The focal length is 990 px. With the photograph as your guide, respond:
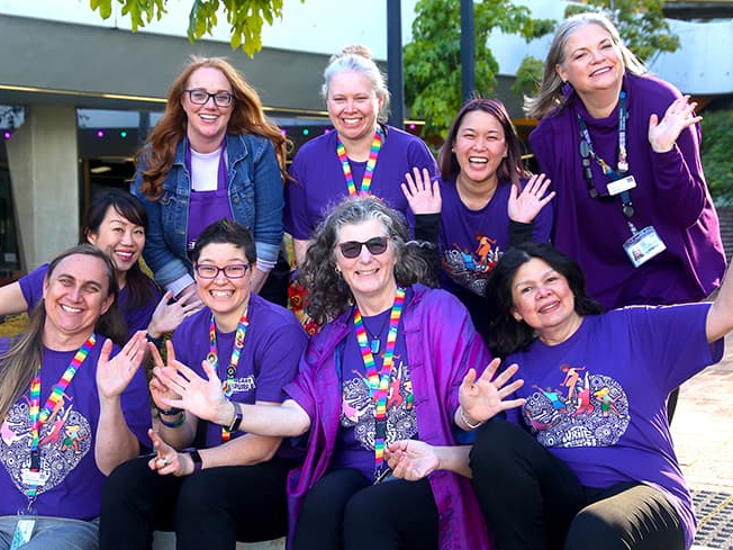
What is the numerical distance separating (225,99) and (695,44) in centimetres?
1983

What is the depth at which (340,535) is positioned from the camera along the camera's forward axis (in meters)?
3.12

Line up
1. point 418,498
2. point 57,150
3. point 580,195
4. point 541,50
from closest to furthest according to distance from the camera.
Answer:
point 418,498 < point 580,195 < point 57,150 < point 541,50

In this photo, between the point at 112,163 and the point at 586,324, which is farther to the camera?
the point at 112,163

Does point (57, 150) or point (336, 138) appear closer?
point (336, 138)

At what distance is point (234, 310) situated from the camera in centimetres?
354

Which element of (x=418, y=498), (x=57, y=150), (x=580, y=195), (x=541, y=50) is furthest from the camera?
(x=541, y=50)

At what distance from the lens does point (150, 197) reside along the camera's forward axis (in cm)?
422

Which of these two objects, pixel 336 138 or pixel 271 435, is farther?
pixel 336 138

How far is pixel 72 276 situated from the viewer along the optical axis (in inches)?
140

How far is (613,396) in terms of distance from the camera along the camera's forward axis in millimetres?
3198

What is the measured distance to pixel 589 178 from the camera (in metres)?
3.65

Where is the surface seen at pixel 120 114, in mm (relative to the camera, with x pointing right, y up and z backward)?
(-3672, 2404, -14677)

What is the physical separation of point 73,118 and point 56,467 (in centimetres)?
1120

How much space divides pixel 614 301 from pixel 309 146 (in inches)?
55.7

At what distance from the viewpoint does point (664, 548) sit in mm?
2959

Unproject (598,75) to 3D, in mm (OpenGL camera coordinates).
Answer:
(828, 710, -3567)

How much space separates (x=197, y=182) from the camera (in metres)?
4.22

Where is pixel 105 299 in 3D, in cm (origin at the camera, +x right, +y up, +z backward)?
(-97, -9, -363)

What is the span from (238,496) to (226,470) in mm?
98

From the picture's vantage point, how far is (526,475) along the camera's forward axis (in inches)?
117

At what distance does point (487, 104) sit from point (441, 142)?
44.4 feet

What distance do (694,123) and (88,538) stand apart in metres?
2.53
